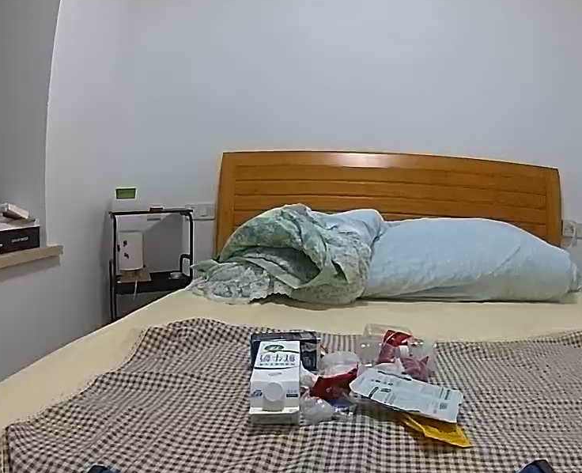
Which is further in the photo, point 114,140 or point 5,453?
point 114,140

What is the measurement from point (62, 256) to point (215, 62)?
1303mm

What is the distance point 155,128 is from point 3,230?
3.750ft

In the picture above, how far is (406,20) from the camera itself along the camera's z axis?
2421 millimetres

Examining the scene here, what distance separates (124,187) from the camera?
2373mm

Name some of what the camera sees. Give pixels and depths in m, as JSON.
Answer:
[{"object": "folded quilt", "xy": [301, 256], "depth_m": 1.607}, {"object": "yellow wrapper", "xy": [440, 432], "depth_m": 0.614}, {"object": "white printed pouch", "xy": [408, 396], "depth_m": 0.696}, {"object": "pillow", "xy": [467, 268], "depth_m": 1.689}, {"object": "white milk carton", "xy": [275, 387], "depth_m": 0.652}]

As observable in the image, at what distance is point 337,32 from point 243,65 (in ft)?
1.732

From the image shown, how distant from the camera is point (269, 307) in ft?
5.115

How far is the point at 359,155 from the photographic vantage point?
2438mm

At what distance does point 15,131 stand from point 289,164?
4.430 ft

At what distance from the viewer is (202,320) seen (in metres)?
1.181

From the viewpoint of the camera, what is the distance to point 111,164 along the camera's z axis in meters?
2.475

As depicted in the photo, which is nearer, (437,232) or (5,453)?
(5,453)

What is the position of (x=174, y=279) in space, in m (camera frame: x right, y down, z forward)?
(-0.602, 0.210, 2.460)

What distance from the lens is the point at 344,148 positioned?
8.191 ft

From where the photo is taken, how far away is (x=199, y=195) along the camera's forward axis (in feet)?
8.497

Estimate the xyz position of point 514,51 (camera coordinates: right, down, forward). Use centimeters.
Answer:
(118.4, -107.2, 234.9)

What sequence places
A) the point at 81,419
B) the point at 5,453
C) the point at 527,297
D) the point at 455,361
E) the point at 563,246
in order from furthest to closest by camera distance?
the point at 563,246, the point at 527,297, the point at 455,361, the point at 81,419, the point at 5,453
